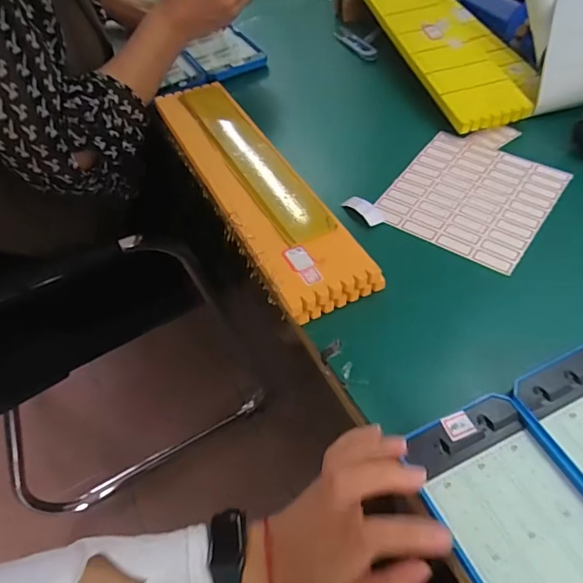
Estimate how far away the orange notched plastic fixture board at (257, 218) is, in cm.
46.7
